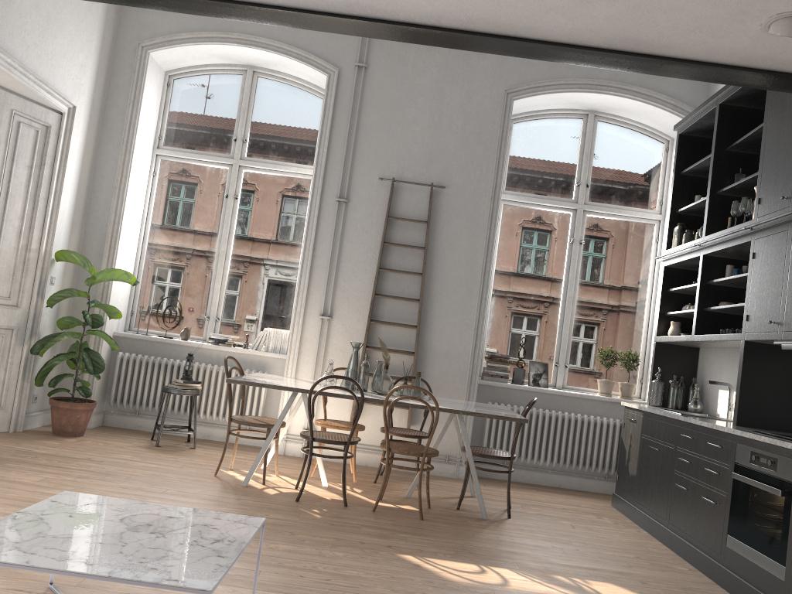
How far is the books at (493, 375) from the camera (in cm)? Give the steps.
Endpoints: (482, 374), (509, 376)
True size ≈ 27.4 cm
Size in the image = sqrt((509 - 482)^2 + (376 - 374)^2) = 27 px
Focal length ≈ 690 px
Depth = focal length * true size / size in the image = 690 * 27.4 / 27 = 700.2 cm
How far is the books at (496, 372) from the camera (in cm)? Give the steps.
Endpoints: (484, 371), (509, 373)
True size ≈ 26.0 cm
Size in the image = sqrt((509 - 484)^2 + (373 - 371)^2) = 25 px
Depth = focal length * true size / size in the image = 690 * 26.0 / 25 = 717.6 cm
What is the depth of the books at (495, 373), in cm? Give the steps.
Endpoints: (482, 372), (509, 374)
True size ≈ 27.4 cm
Size in the image = sqrt((509 - 482)^2 + (374 - 372)^2) = 27 px
Depth = focal length * true size / size in the image = 690 * 27.4 / 27 = 700.2 cm
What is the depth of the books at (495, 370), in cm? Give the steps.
Endpoints: (483, 370), (509, 370)
True size ≈ 26.0 cm
Size in the image = 509 - 483 = 26 px
Depth = focal length * true size / size in the image = 690 * 26.0 / 26 = 690.0 cm
